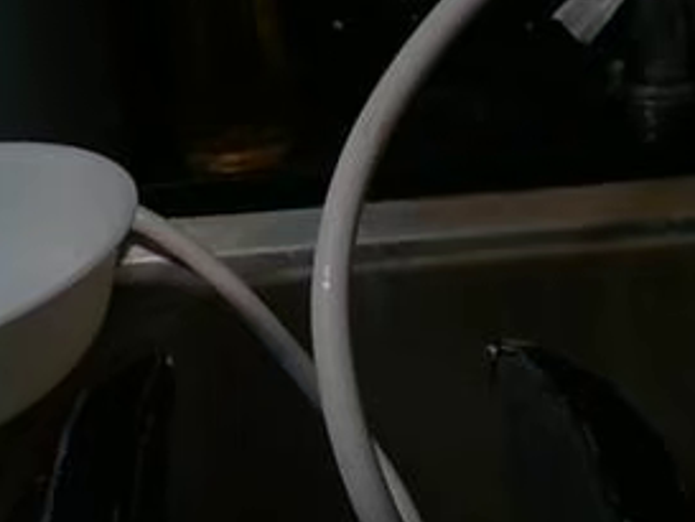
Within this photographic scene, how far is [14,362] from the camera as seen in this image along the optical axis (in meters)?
0.263

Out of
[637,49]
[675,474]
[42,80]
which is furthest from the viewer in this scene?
[637,49]

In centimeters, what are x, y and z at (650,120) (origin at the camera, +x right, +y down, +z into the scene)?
(13.3, -6.2, 46.7)

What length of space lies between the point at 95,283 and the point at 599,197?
0.242 m

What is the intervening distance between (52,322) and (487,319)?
224mm

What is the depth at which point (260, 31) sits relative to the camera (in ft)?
1.448

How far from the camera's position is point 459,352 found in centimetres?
44.8

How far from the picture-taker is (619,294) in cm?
43.9

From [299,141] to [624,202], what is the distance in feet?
0.471

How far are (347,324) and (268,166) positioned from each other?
0.192 metres

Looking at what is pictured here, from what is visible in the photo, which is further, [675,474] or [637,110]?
[637,110]

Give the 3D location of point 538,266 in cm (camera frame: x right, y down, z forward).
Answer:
(7.8, 0.2, 43.5)

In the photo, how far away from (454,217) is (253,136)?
0.316 ft

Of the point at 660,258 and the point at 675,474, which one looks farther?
the point at 660,258

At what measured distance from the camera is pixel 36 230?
0.333m

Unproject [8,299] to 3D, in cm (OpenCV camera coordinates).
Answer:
(-11.3, 1.3, 33.4)

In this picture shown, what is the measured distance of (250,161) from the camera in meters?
0.460

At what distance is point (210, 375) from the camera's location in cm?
42.9

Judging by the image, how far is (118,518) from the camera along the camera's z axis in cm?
7.5

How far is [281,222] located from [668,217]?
16.1cm

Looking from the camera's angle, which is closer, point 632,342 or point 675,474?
point 675,474

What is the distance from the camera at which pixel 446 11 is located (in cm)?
31.6

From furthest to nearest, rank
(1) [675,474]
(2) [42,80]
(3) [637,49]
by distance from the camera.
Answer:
1. (3) [637,49]
2. (2) [42,80]
3. (1) [675,474]
